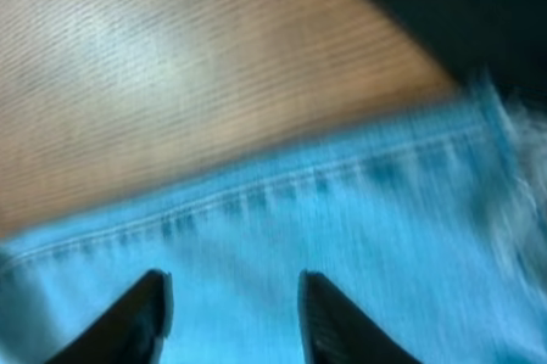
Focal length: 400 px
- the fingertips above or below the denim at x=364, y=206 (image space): Below.
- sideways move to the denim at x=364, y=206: Right: 4.4 centimeters.
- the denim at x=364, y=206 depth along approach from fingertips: 4.3 centimeters.
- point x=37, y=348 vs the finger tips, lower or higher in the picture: Lower.
